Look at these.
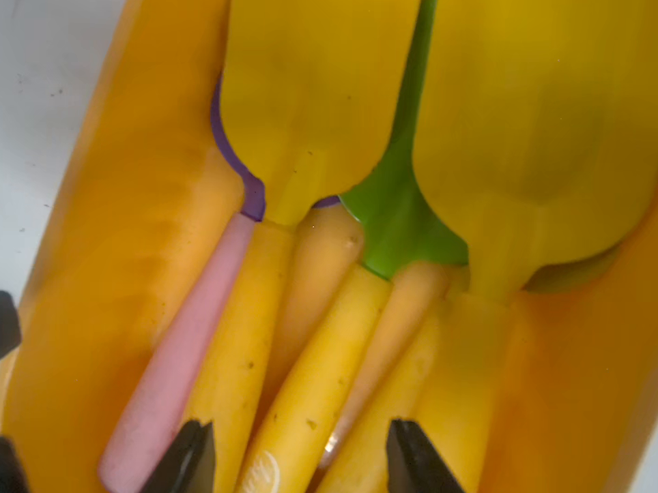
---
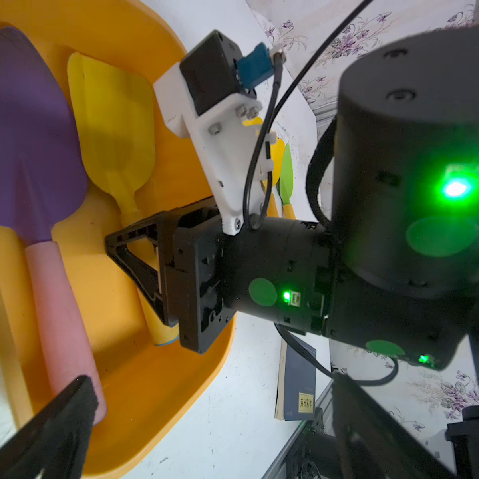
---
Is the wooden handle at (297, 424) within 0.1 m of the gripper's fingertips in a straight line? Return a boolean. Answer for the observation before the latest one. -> True
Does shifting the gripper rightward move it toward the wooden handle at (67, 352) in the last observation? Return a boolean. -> False
